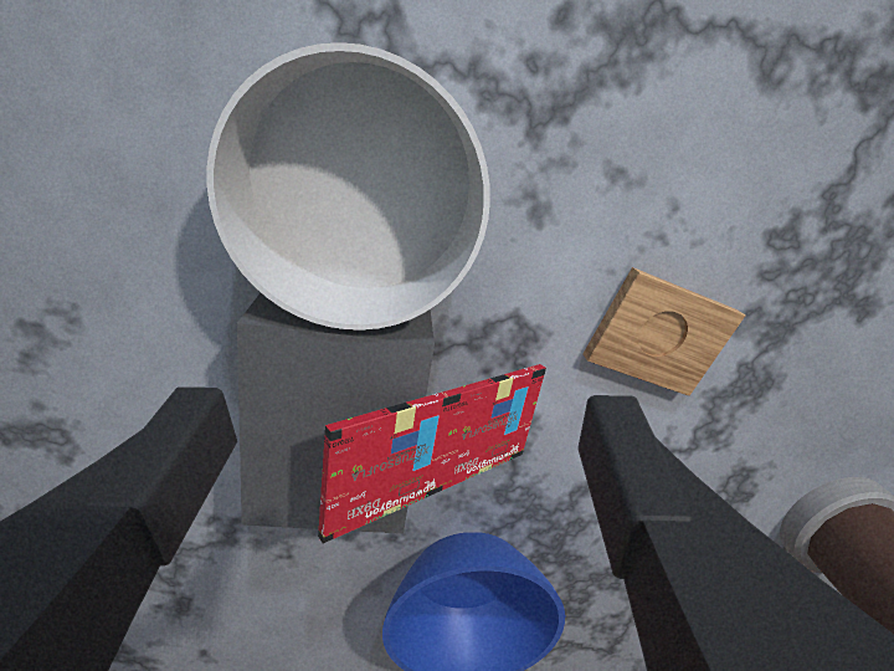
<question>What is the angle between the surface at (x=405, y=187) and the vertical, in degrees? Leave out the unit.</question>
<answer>90</answer>
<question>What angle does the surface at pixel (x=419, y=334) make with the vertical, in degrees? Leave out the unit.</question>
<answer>0</answer>
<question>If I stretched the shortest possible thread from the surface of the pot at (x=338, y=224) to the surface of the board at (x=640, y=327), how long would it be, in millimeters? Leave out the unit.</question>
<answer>106</answer>
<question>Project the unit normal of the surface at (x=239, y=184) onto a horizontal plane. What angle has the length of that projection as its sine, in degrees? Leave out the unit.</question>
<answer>89</answer>
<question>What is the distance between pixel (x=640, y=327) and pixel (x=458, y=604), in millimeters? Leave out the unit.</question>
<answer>281</answer>
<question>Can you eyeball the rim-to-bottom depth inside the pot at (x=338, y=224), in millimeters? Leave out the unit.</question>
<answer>51</answer>
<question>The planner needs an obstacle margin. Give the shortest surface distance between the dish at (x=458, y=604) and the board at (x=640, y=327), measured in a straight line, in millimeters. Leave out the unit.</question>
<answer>150</answer>
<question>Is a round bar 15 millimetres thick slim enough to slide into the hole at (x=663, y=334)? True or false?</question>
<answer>true</answer>
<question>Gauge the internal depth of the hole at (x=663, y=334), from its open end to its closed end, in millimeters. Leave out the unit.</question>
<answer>3</answer>
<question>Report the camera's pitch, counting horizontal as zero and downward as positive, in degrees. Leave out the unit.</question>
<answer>64</answer>
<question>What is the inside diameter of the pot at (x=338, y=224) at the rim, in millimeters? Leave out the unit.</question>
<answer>116</answer>
